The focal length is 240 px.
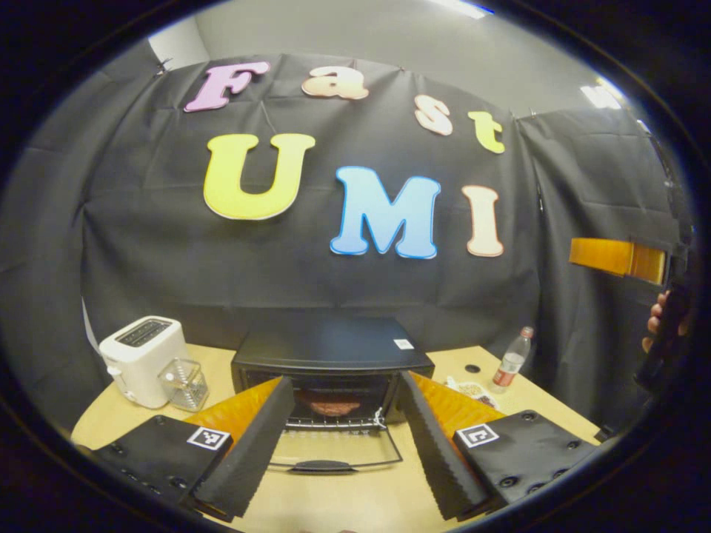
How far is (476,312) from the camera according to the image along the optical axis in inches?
31.84

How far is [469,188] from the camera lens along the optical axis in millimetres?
756

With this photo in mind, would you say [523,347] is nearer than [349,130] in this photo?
Yes

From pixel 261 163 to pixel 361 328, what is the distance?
0.61 meters

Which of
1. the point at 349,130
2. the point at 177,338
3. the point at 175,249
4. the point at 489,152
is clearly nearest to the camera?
the point at 177,338

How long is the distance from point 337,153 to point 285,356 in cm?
65.0

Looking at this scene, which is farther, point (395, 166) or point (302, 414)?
point (395, 166)

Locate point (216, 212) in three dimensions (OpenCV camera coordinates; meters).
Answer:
(-0.406, -0.183, 0.596)

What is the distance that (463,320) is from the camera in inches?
31.55

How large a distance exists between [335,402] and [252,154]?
77.8 centimetres

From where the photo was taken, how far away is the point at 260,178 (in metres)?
0.63

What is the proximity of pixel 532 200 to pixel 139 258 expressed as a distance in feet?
5.16

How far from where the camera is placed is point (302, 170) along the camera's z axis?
0.65m

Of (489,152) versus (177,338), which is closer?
(177,338)

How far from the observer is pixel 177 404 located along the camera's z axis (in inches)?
11.78

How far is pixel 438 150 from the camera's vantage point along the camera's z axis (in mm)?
736

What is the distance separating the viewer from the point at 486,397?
0.45 meters

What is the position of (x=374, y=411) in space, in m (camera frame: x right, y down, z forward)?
(0.042, 0.321, 0.381)

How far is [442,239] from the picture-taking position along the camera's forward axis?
752 millimetres

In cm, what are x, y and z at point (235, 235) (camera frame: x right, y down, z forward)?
(-34.3, -10.5, 61.5)

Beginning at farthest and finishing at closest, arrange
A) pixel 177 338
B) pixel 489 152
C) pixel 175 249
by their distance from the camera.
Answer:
pixel 489 152 → pixel 175 249 → pixel 177 338

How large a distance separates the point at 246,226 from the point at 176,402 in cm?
55.5

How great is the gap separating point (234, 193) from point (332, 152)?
332 mm
